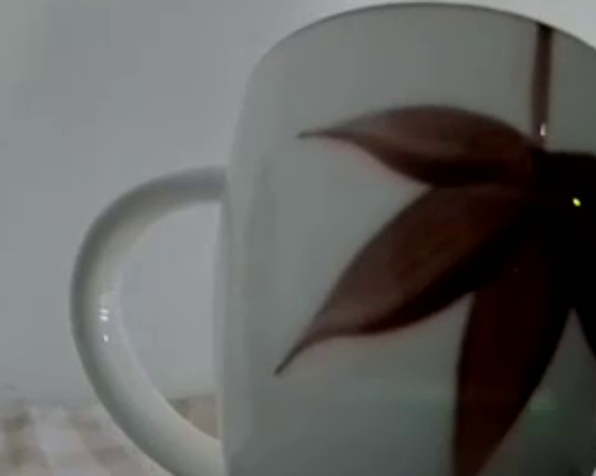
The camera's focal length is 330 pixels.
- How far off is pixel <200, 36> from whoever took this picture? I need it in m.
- Approximately 0.527 m
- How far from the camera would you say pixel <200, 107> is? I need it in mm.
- Approximately 532 mm
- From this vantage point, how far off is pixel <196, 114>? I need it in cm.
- Approximately 52.7 cm
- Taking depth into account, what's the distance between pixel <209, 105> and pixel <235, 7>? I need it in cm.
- Approximately 20.4 cm
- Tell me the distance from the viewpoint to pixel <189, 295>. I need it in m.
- Approximately 0.504 m
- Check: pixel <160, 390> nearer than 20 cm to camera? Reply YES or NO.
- NO
